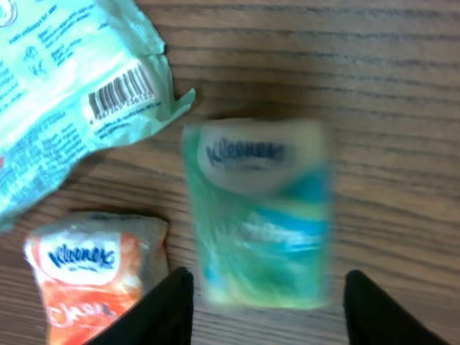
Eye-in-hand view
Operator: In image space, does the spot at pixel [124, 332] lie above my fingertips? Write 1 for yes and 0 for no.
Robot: 0
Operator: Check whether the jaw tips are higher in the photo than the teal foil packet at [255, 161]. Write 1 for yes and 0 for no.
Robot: 0
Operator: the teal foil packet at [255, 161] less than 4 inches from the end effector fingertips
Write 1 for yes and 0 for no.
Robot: 1
